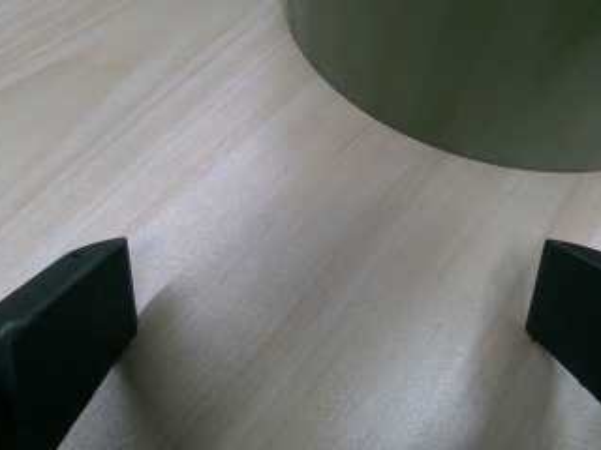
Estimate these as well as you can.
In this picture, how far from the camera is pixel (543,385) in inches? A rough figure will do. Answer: 4 inches
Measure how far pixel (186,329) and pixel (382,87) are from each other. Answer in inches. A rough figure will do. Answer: 3 inches
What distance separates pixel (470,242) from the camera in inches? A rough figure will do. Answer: 4 inches
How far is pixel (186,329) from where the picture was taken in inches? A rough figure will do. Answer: 4 inches
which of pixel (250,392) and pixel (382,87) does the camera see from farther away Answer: pixel (382,87)
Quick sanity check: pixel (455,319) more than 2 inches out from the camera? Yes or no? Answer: yes
